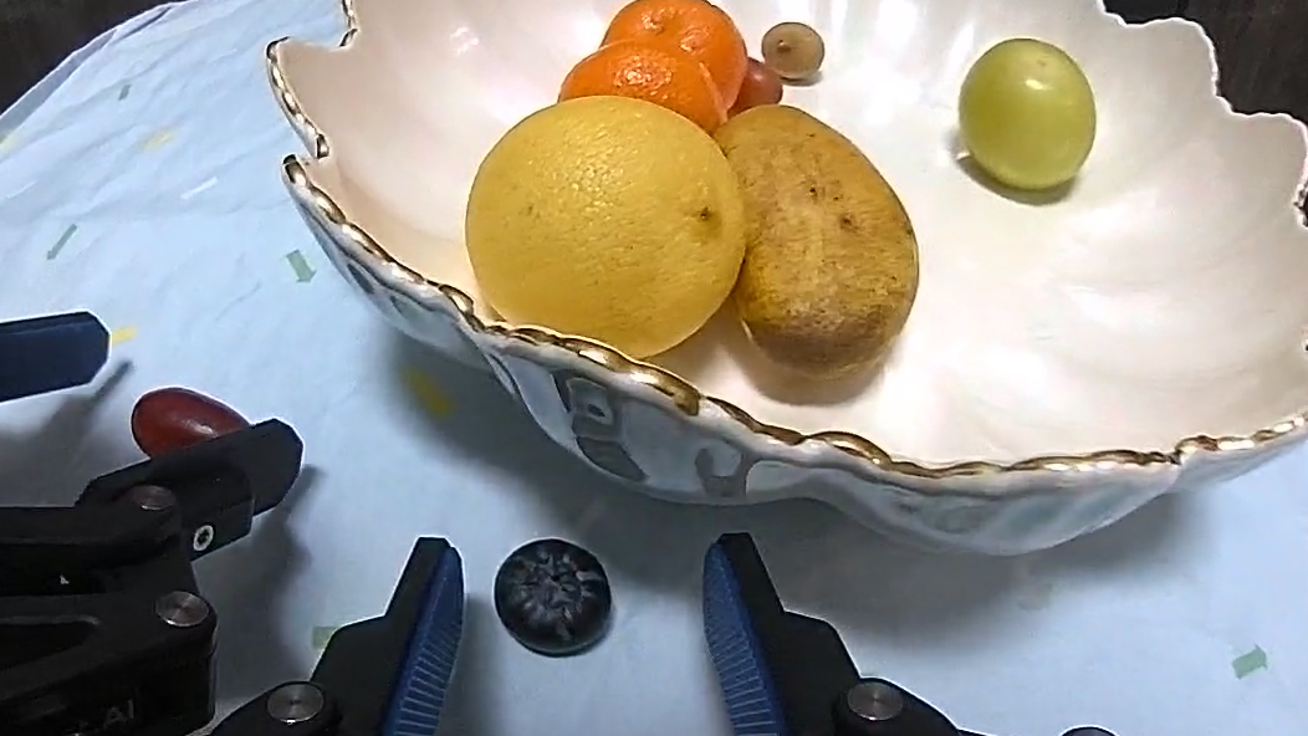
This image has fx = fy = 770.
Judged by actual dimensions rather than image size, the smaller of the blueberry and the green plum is the blueberry.
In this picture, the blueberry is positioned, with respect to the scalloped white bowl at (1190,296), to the left.
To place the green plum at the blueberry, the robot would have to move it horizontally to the left in the image.
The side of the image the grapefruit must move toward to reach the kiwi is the right.
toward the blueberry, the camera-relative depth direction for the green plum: closer
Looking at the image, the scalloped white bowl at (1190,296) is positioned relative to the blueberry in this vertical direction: up.
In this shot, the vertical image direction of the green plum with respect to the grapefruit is up.
